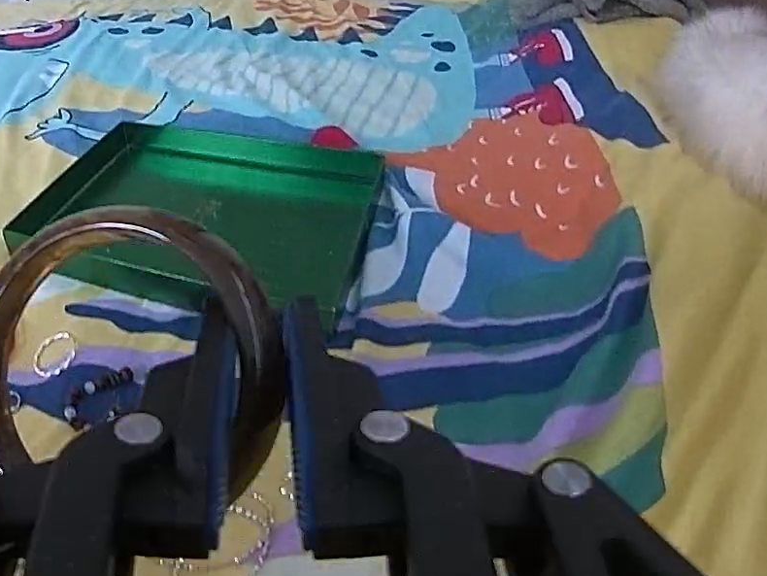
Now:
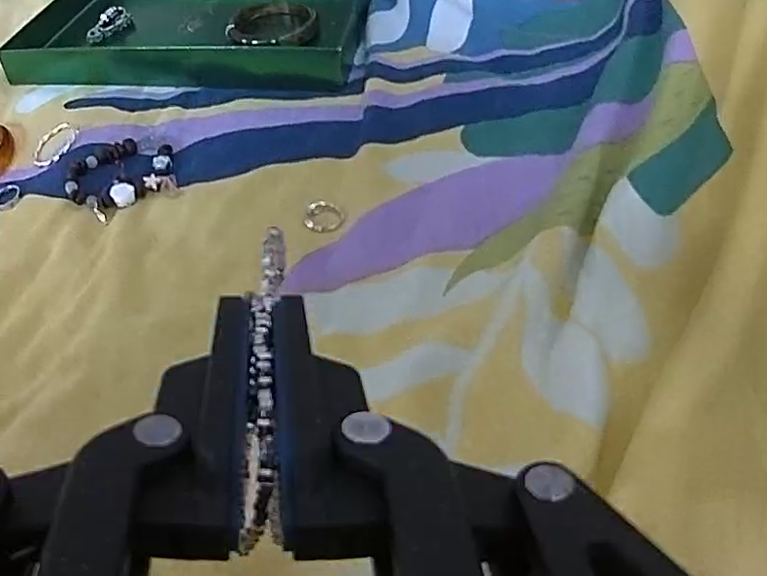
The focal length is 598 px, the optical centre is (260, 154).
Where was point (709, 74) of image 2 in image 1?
[669, 397]
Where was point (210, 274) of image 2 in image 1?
hidden
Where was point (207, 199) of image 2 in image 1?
hidden
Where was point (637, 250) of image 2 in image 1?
hidden
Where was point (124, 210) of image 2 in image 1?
hidden
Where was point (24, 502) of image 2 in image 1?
on the gripper
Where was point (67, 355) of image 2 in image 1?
out of view
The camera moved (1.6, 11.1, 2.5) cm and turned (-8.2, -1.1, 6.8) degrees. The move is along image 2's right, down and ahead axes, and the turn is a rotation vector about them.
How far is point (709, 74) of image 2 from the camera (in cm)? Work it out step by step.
In image 1: (669, 397)
Lens distortion: too large to triangulate
Depth by eye: about 23.9 cm
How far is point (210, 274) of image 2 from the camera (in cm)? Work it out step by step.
In image 1: hidden, so can't triangulate
Depth by eye: about 29.6 cm
